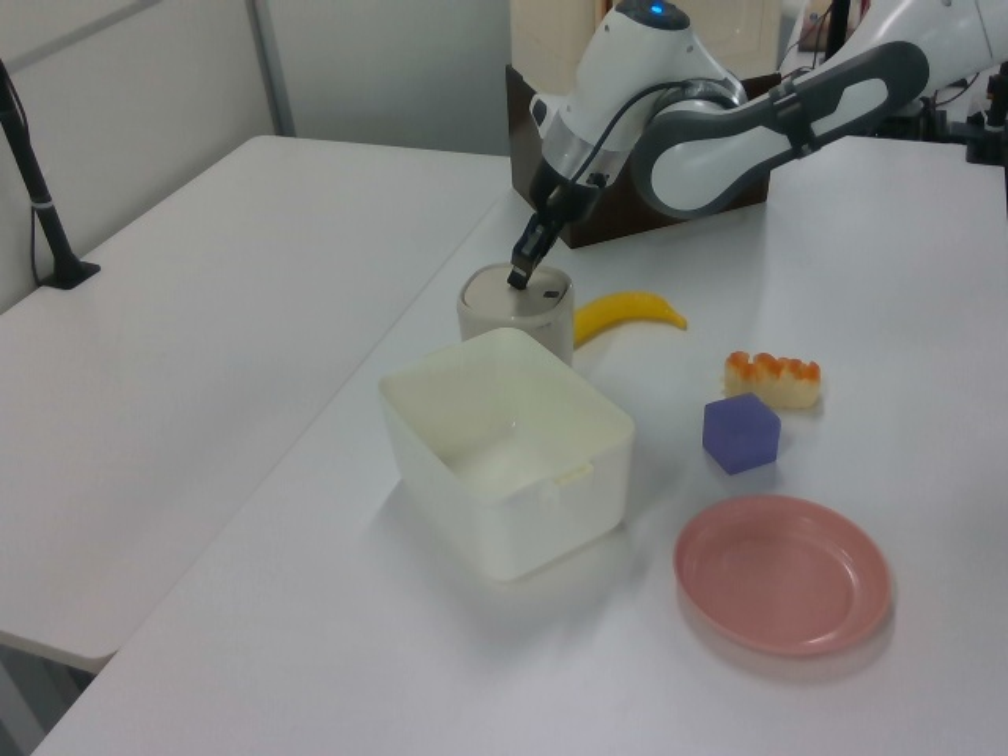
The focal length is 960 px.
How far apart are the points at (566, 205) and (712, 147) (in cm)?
20.9
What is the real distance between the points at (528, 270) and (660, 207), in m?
0.221
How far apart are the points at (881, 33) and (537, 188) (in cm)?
37.0
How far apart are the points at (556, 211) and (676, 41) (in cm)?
21.8
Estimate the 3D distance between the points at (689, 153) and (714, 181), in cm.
3.5
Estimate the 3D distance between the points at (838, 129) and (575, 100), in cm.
25.8
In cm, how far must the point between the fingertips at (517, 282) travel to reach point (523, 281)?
1.7
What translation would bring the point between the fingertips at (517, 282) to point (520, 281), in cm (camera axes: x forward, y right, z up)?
-2.1, 0.3, 0.0
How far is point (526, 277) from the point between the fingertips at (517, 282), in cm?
2.2
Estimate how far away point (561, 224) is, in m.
1.086
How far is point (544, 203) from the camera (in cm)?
102.9
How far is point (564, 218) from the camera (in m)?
1.033
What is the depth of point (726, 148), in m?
0.849
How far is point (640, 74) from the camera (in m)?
0.903
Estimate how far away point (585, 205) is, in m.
1.025
